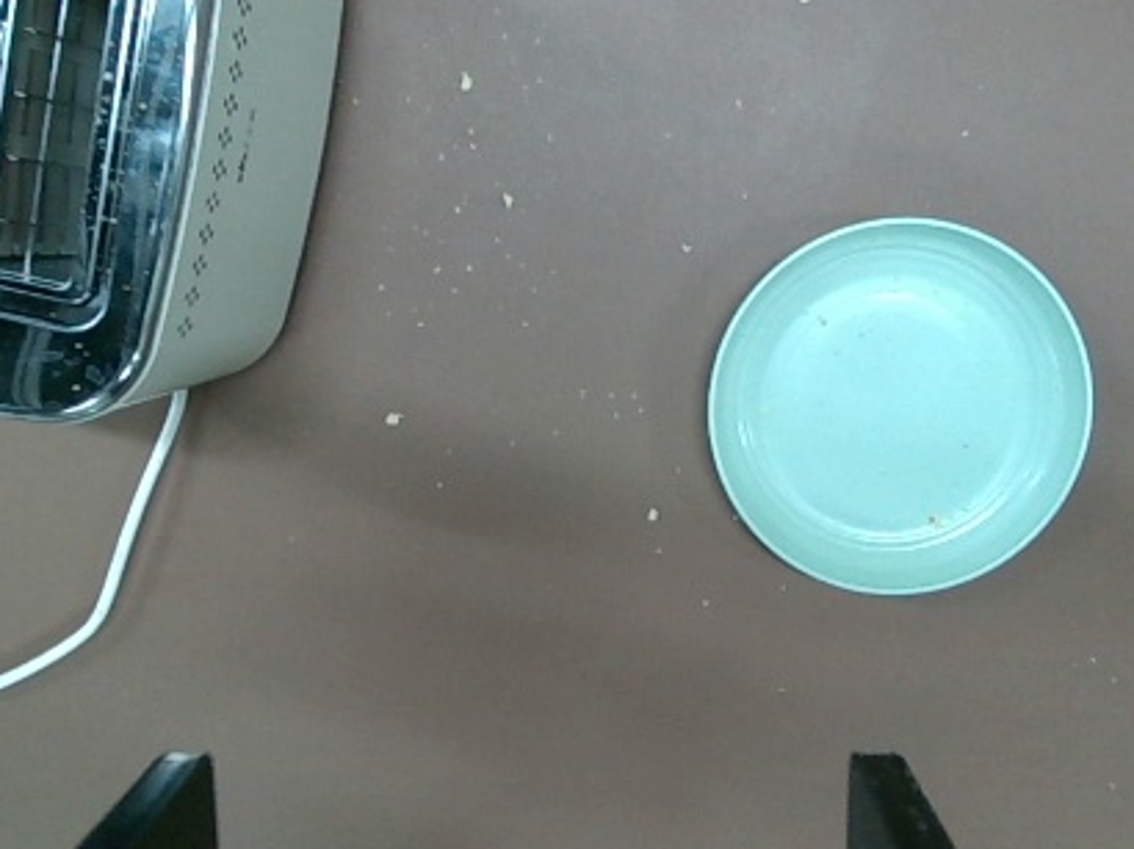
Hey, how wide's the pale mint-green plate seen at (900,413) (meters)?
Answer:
0.199m
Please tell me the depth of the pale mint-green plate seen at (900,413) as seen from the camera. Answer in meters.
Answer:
0.571m
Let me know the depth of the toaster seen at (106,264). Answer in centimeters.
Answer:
40.2cm
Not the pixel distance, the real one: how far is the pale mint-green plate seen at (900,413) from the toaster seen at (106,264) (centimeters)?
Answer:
38.9cm
